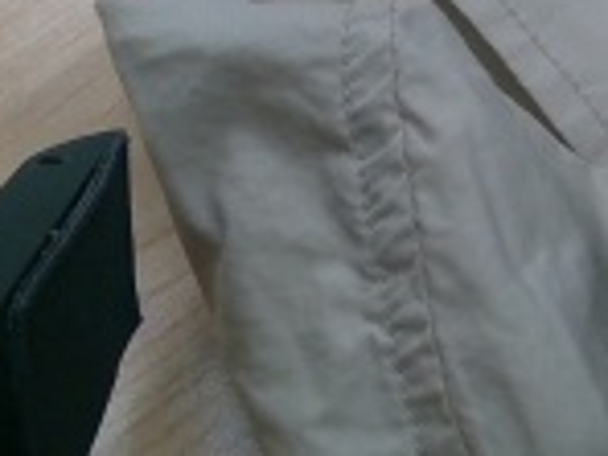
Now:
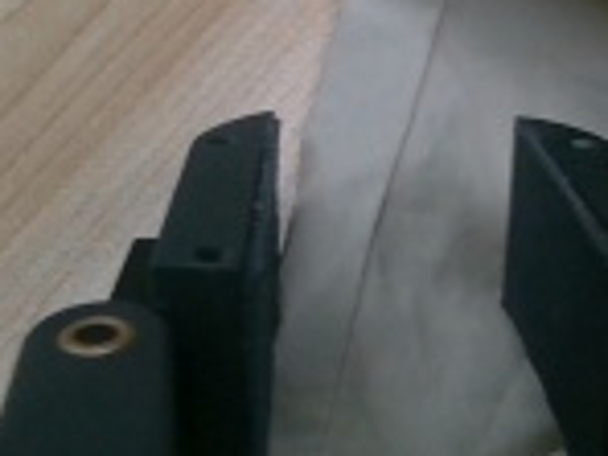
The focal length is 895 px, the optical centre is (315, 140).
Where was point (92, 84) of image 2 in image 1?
out of view
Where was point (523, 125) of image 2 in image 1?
on the gripper
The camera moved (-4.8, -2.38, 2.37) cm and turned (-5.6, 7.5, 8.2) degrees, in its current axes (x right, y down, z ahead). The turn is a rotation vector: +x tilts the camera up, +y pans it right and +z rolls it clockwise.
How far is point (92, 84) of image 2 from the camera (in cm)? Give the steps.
In image 1: out of view, so can't triangulate
Depth ~ 12.0 cm
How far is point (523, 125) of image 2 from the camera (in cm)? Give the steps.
In image 1: it moves with the camera, so can't triangulate
Depth ~ 9.1 cm
